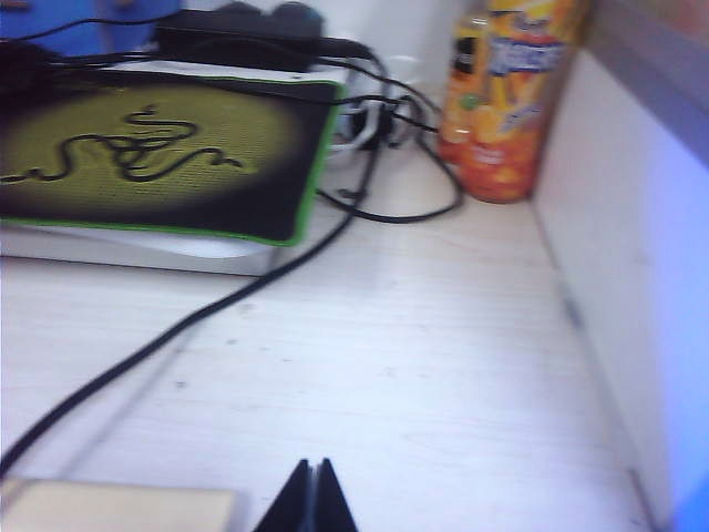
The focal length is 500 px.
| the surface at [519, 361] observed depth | 11.7 in |
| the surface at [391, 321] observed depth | 12.6 in |
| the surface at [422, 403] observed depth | 10.6 in |
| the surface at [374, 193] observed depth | 17.7 in |
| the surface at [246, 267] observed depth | 13.1 in |
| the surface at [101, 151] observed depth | 13.5 in |
